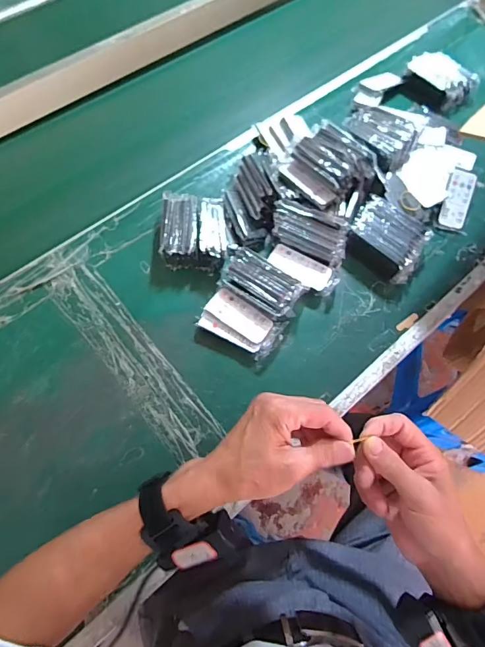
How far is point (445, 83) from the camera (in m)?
0.676
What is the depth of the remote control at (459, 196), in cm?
59.9
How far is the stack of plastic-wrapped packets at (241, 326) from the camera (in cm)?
51.9
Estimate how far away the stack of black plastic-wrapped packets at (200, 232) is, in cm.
55.9
